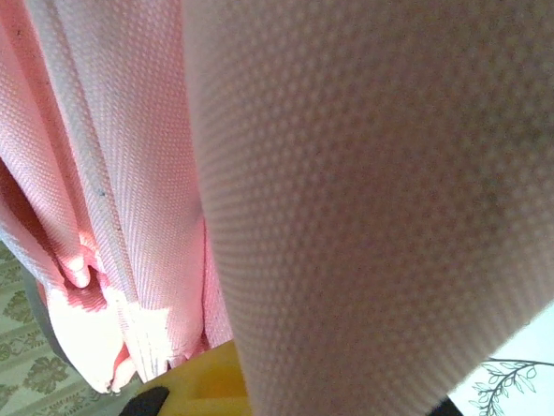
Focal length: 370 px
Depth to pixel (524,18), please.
4.4 cm.
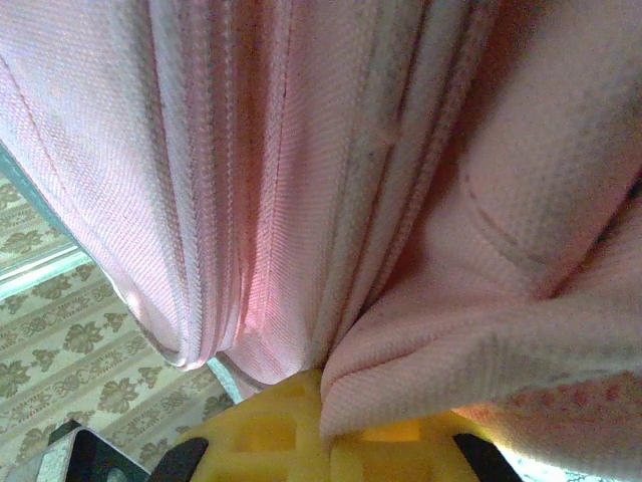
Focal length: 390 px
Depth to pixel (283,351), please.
9.8 cm.
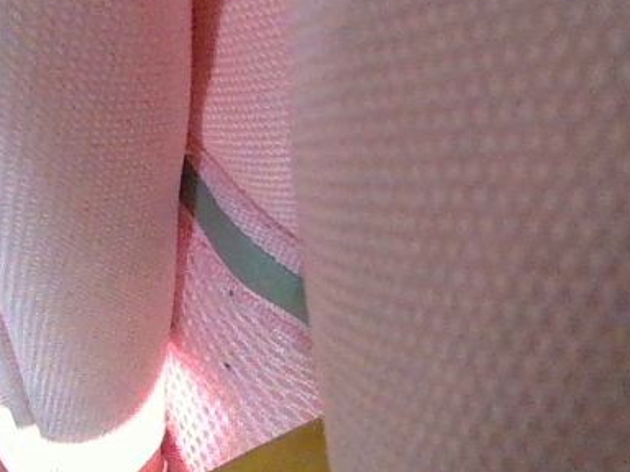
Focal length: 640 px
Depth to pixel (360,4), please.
5.2 cm.
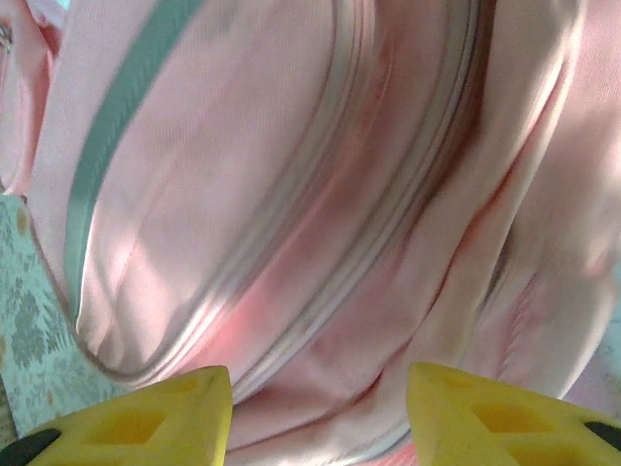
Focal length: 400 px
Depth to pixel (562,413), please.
6.5 cm.
